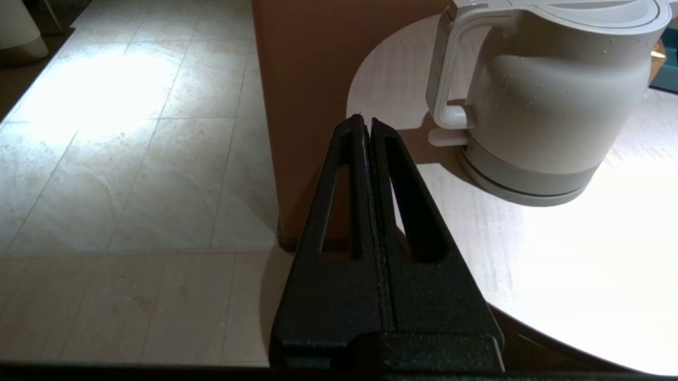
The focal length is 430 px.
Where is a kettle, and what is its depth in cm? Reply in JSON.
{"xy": [577, 21], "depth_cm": 31.4}
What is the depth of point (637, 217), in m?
0.41
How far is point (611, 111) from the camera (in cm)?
33.9
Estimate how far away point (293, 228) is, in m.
1.21
